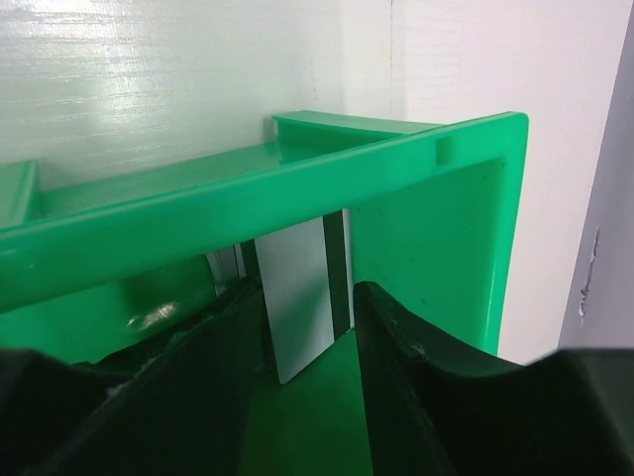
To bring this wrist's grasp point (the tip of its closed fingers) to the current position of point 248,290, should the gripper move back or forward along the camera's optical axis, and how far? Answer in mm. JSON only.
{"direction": "back", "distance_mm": 27}

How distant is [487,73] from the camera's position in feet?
0.682

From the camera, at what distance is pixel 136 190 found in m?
0.104

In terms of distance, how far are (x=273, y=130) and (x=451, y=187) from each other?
0.231 feet

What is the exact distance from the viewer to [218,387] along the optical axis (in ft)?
0.252

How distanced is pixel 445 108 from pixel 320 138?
11.0 centimetres

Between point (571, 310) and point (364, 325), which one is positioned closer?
point (364, 325)

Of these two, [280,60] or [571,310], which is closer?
[280,60]

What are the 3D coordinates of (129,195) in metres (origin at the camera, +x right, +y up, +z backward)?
(-0.048, 0.010, -0.101)

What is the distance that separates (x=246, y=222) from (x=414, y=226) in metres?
0.082

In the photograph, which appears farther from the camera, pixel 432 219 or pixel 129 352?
pixel 432 219

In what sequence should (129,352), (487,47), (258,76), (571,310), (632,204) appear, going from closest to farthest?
(129,352) < (258,76) < (487,47) < (632,204) < (571,310)

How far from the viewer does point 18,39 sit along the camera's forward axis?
3.97 inches

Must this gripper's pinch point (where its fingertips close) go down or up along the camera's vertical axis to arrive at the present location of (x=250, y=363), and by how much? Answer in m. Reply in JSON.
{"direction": "down", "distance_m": 0.018}

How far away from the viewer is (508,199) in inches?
4.14

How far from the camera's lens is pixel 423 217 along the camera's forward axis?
0.127 m

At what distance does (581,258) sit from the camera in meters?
0.363

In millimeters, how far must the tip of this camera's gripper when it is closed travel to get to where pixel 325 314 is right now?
25

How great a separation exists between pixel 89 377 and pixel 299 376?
133mm

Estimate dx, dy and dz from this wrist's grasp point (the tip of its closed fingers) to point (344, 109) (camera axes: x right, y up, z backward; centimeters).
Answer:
(1.5, 7.1, -1.5)

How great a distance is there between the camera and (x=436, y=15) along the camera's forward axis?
6.92 inches

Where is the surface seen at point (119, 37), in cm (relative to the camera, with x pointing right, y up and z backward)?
(-5.7, 5.8, -11.3)

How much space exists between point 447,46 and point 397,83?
0.117ft

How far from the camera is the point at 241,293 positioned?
11.8 centimetres

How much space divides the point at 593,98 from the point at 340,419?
0.959 feet

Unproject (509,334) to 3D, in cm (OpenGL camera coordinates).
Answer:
(16.3, -8.3, -32.3)

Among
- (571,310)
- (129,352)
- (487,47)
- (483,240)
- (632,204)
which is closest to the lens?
(129,352)
